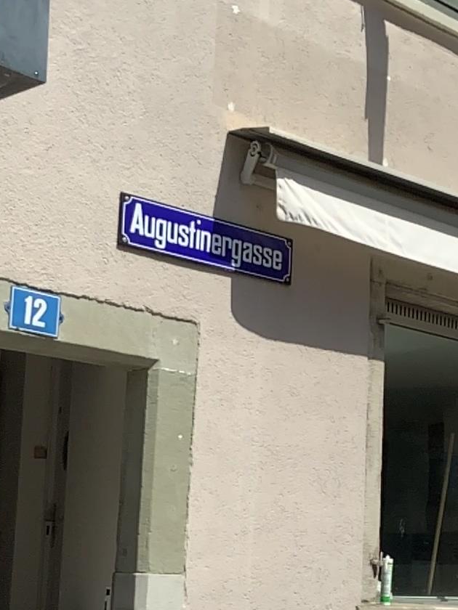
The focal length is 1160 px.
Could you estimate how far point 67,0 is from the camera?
4.59 metres

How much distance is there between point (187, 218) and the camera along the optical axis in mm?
4800

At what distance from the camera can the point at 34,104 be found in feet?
14.6

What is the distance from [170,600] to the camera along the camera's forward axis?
4.52 meters

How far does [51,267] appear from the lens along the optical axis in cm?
440

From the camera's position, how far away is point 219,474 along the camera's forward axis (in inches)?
188

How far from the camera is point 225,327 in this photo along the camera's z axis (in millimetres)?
4899
